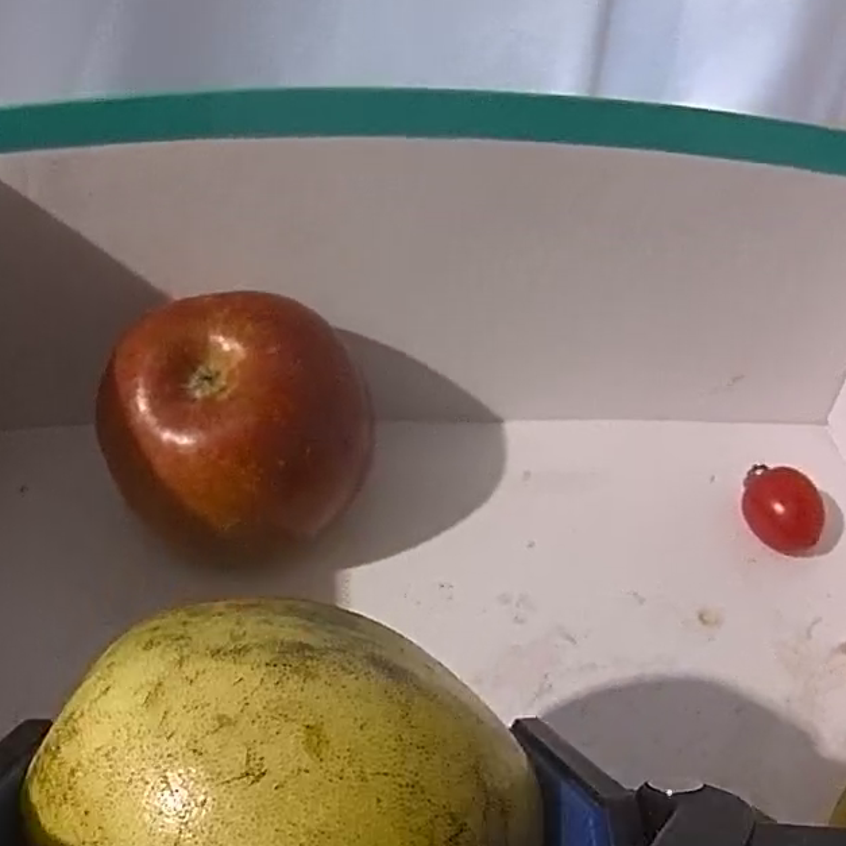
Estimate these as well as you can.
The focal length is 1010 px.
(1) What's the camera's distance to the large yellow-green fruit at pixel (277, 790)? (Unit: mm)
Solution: 95 millimetres.
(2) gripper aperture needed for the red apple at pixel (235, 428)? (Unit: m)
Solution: 0.068 metres.
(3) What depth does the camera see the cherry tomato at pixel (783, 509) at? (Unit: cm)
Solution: 26.4 centimetres.
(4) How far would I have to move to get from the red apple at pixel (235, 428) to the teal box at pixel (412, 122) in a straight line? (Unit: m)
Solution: 0.088 metres.
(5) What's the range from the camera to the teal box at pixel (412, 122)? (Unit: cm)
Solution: 23.7 centimetres.
